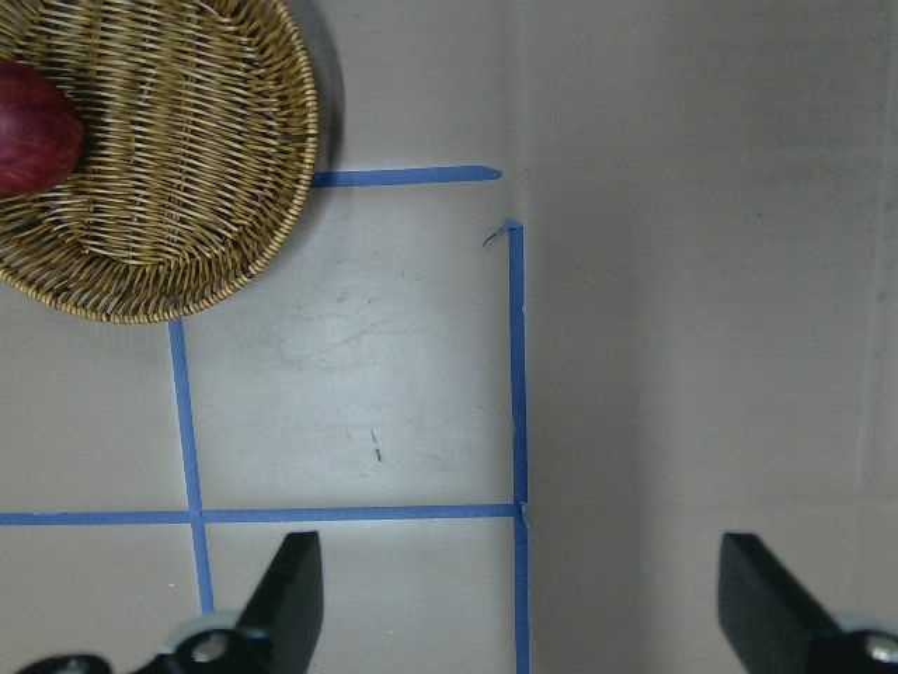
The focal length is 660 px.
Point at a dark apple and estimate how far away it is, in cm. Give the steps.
Pixel: (31, 128)
Endpoints: (42, 76), (42, 191)
Apparent span = 191 - 76 = 115 px
Actual span ~ 6.6 cm
Distance = focal length * actual span / apparent span = 660 * 6.6 / 115 = 37.9 cm
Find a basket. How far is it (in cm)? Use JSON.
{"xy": [181, 170], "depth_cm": 42.6}
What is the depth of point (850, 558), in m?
0.47
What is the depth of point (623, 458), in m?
0.46
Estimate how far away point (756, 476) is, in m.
0.46
